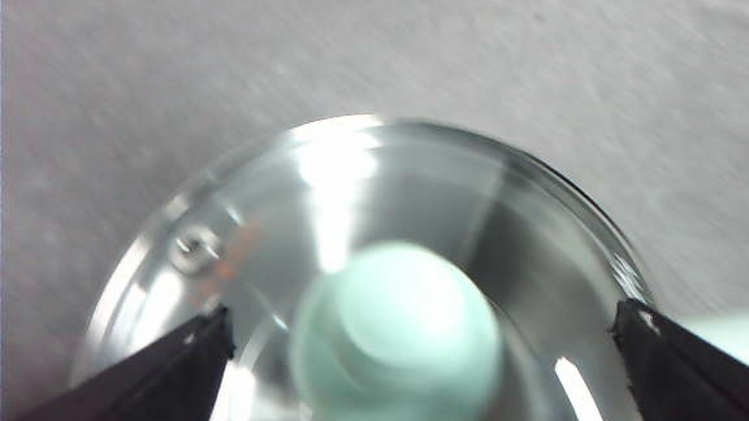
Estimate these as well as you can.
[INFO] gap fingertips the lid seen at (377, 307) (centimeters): 1.1
